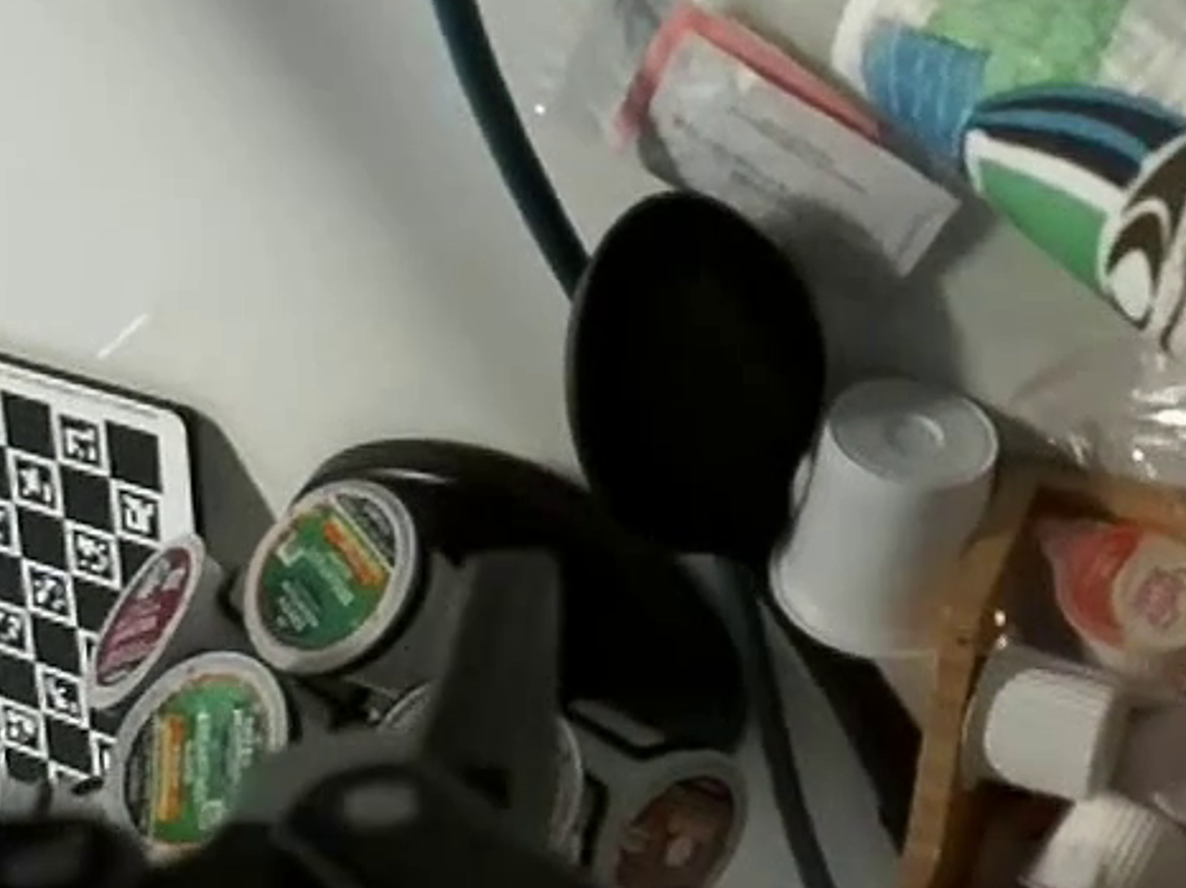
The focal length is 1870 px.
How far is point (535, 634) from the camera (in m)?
0.141
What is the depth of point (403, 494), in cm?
46.6
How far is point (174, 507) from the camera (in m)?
0.559
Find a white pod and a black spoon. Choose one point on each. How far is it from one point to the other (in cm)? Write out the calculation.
White pod: pixel (886, 512), depth: about 39.0 cm
Black spoon: pixel (693, 372), depth: about 39.3 cm
Difference across the image: about 5.0 cm
Depth difference = 39.3 - 39.0 = 0.3 cm
Straight-line distance = sqrt(difference across the image^2 + depth difference^2) = sqrt(5.0^2 + 0.3^2) = 5.0 cm
